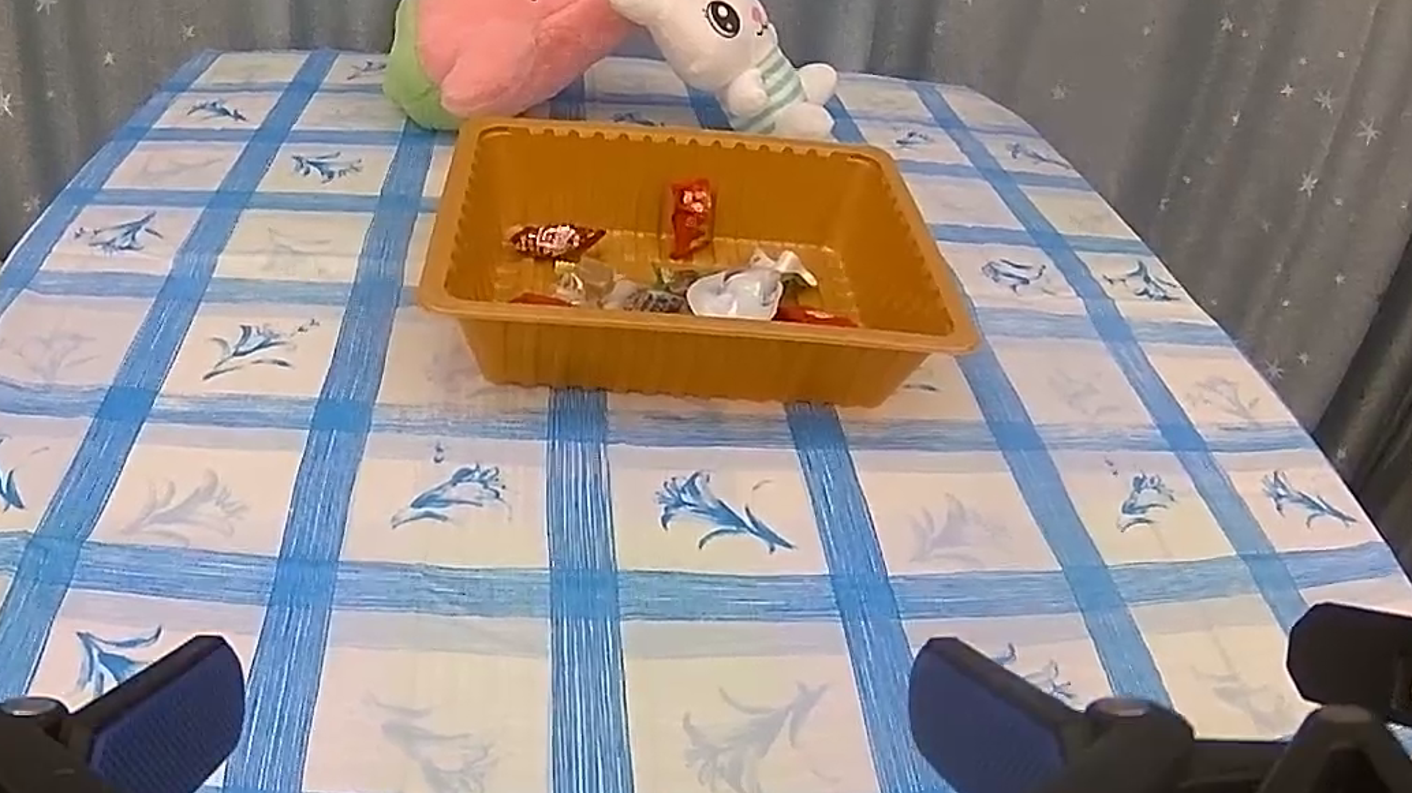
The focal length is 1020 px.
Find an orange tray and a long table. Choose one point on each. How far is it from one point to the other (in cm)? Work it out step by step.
Orange tray: pixel (686, 352), depth ≈ 49.1 cm
Long table: pixel (605, 545), depth ≈ 43.8 cm
Offset in the image plane ≈ 9.5 cm
Depth offset = 49.1 − 43.8 = 5.3 cm
Total distance = √(offset in the image plane² + depth offset²) = √(9.5² + 5.3²) = 10.9 cm
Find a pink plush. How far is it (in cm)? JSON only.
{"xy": [516, 21], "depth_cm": 70.4}
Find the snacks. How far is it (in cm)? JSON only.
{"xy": [690, 213], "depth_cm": 61.0}
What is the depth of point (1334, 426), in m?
1.286
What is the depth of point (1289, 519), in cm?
46.2
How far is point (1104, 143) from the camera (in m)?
1.025
